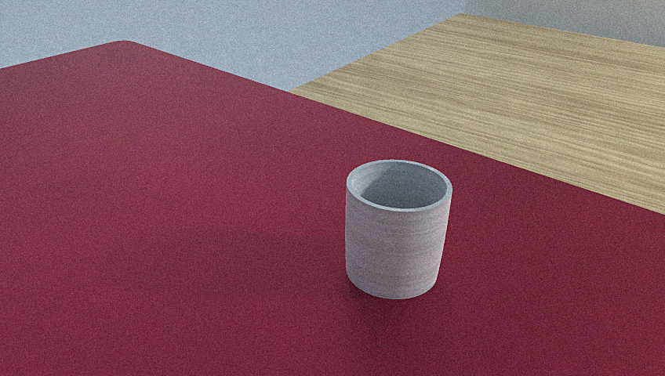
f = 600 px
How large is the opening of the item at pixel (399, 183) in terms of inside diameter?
About 1.5 inches.

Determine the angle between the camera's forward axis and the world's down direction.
About 60°.

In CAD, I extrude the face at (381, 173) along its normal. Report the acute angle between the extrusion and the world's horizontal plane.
About 0°.

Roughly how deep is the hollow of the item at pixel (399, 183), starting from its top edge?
About 1.6 inches.

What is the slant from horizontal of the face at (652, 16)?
About 90°.

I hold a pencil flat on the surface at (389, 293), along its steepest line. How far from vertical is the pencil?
About 4°.

